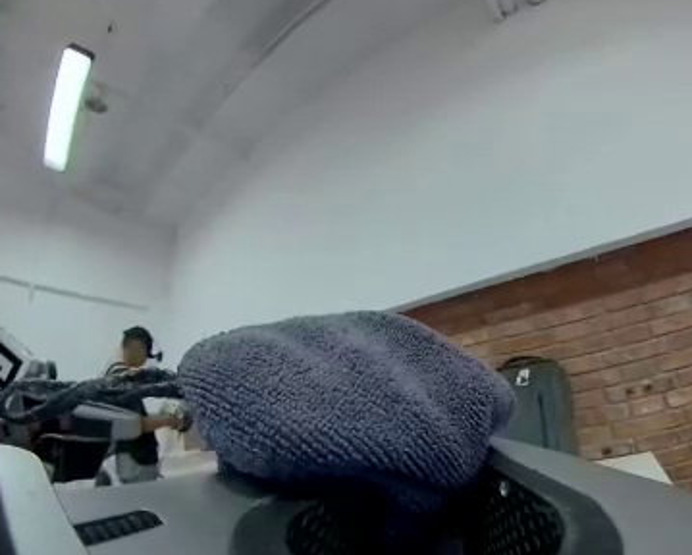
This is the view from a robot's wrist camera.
Locate a backpack and estimate the distance from the camera (millimetres).
=> (x=542, y=407), 607 millimeters
What's the z-distance of point (x=671, y=151) from the camera in millimetres?
=> 492
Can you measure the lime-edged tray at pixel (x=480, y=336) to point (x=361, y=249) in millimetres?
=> no lime-edged tray in view
